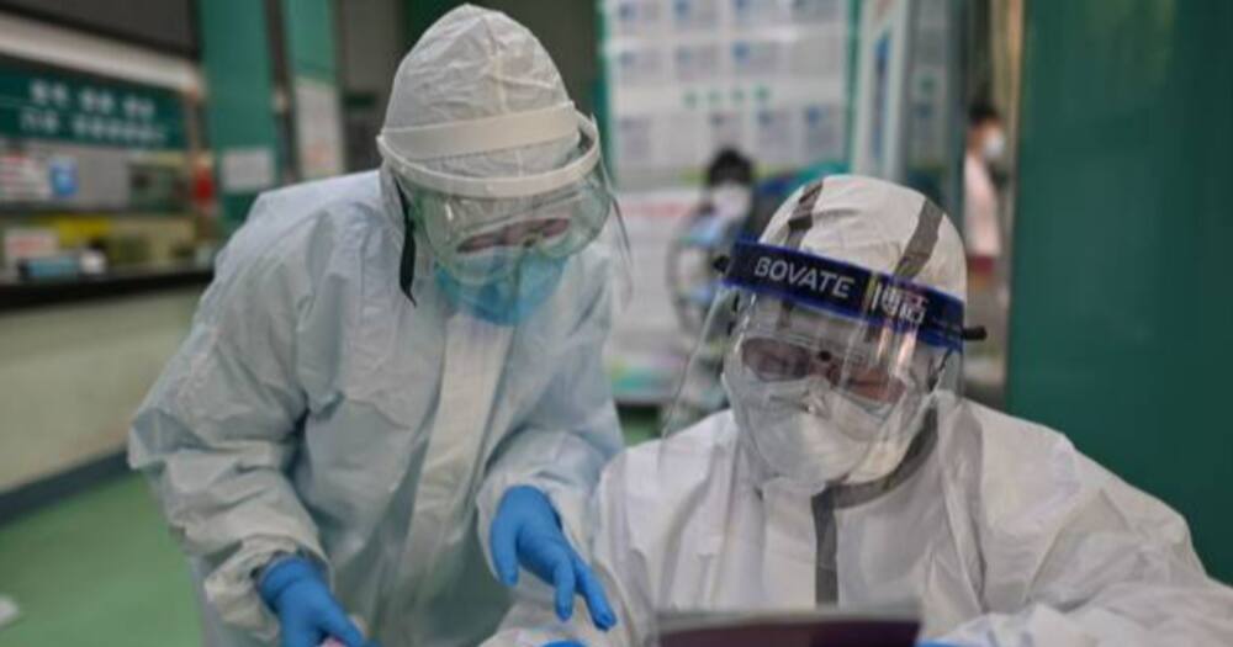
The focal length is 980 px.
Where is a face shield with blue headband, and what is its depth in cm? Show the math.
Location: (831, 341)
Endpoints: (806, 484), (861, 179)
Size in pixels = √((861 - 806)² + (484 - 179)²) = 310 px
Physical size ≈ 29.7 cm
Distance from the camera = focal length × physical size / size in pixels = 980 × 29.7 / 310 = 93.9 cm
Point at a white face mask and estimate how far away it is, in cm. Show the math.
Location: (821, 429)
Endpoints: (733, 409), (905, 449)
Size in pixels = √((905 - 733)² + (449 - 409)²) = 177 px
Physical size ≈ 17.2 cm
Distance from the camera = focal length × physical size / size in pixels = 980 × 17.2 / 177 = 95.2 cm
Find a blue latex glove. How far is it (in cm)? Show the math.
Location: (544, 553)
Endpoints: (501, 498), (608, 629)
Size in pixels = √((608 - 501)² + (629 - 498)²) = 169 px
Physical size ≈ 18.7 cm
Distance from the camera = focal length × physical size / size in pixels = 980 × 18.7 / 169 = 108.4 cm
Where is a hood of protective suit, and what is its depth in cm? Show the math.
Location: (869, 247)
Endpoints: (813, 486), (887, 183)
Size in pixels = √((887 - 813)² + (486 - 183)²) = 312 px
Physical size ≈ 30.2 cm
Distance from the camera = focal length × physical size / size in pixels = 980 × 30.2 / 312 = 94.9 cm
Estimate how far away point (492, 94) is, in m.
1.032
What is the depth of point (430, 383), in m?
1.155
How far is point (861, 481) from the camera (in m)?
0.981
